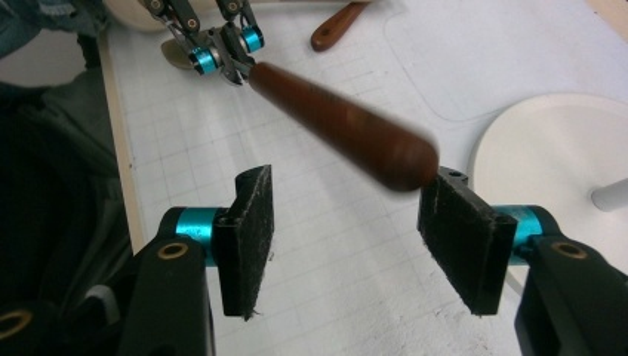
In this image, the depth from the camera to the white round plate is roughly 27.2 centimetres.
